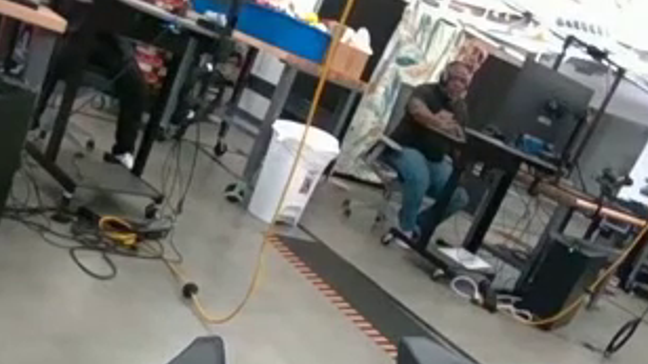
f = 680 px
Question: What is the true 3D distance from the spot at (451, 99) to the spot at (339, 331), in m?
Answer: 2.35

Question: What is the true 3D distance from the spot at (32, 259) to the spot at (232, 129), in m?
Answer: 3.10

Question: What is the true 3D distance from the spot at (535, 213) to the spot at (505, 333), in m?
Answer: 1.77

